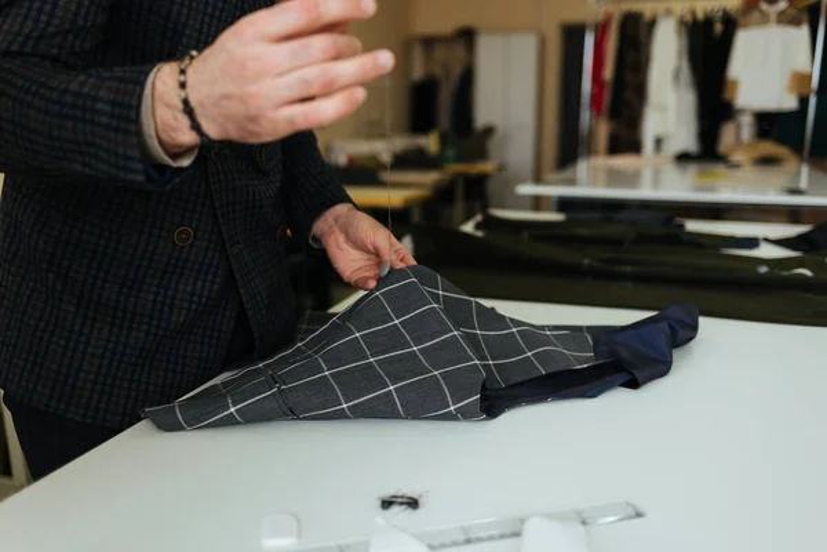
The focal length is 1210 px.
Query: What's the as-the-crow-flies distance from the beaded bracelet @ column 186, row 97 to the shirt cuff @ column 153, row 133?
[A] 72 mm
[B] 46 mm
[C] 29 mm
Result: B
Query: does the camera sit more than 700 mm from the beaded bracelet
[A] Yes
[B] No
Result: A
Query: whats closer to the camera the shirt cuff @ column 153, row 133 or pixel column 403, row 298
[A] the shirt cuff @ column 153, row 133
[B] pixel column 403, row 298
Result: A
Query: Judging from the image, how far is pixel column 283, row 89 from pixel column 97, row 91?
[A] 161 mm
[B] 18 mm
[C] 37 mm
[D] 77 mm
Result: A
Query: how far pixel column 257, row 191 from pixel column 403, row 298
[A] 199 mm
[B] 960 mm
[C] 90 mm
[D] 437 mm
Result: A
